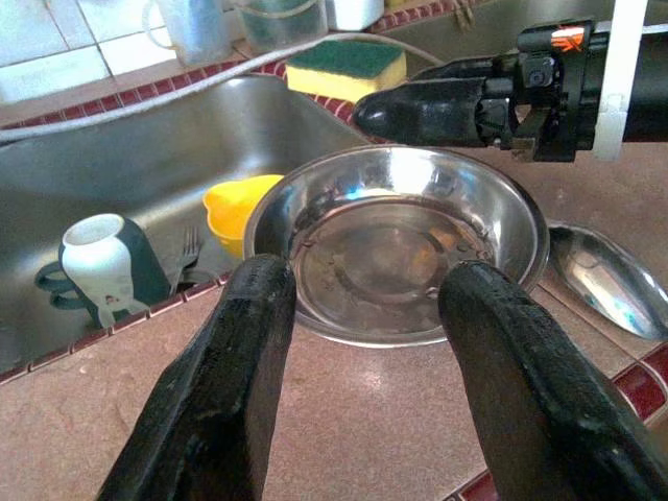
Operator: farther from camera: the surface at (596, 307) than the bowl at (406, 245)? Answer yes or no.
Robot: no
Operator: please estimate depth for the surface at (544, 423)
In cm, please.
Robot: 6.0 cm
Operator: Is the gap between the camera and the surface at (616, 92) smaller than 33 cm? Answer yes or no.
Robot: yes
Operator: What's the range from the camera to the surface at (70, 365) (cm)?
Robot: 20.6 cm
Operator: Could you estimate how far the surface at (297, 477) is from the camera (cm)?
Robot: 15.9 cm
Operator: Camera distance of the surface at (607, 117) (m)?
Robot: 0.162 m
